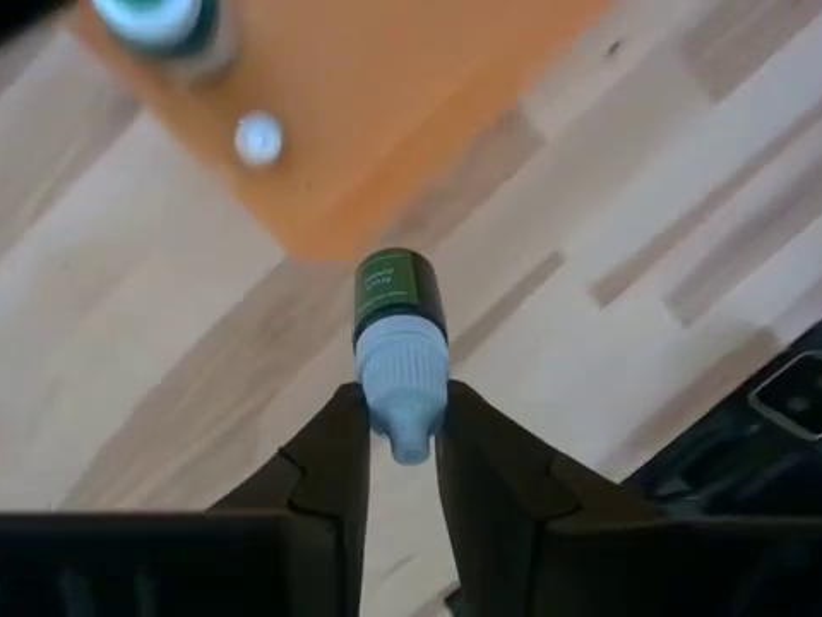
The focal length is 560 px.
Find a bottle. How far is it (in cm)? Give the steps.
Pixel: (399, 331)
Edge pixels: (357, 360), (447, 352)
Span in the image = √((447 - 357)² + (360 - 352)²) = 90 px
Physical span ≈ 1.7 cm
Depth = focal length × physical span / span in the image = 560 × 1.7 / 90 = 10.6 cm
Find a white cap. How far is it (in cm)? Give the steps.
Pixel: (259, 134)
Edge pixels: (258, 112), (258, 165)
Span in the image = 165 - 112 = 53 px
Physical span ≈ 1.9 cm
Depth = focal length × physical span / span in the image = 560 × 1.9 / 53 = 20.1 cm
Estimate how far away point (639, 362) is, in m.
0.307
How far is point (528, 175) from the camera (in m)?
0.268
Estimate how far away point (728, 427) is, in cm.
31.6
